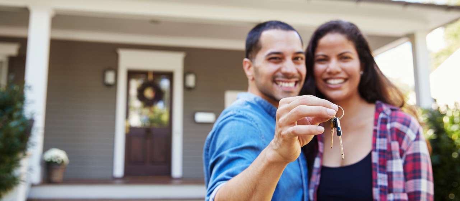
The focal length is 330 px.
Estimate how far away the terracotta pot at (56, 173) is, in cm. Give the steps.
Opposite edges: (56, 163), (56, 182)
Actual size ≈ 29.3 cm
Apparent size = 182 - 163 = 19 px
Depth = focal length × actual size / apparent size = 330 × 29.3 / 19 = 508.9 cm
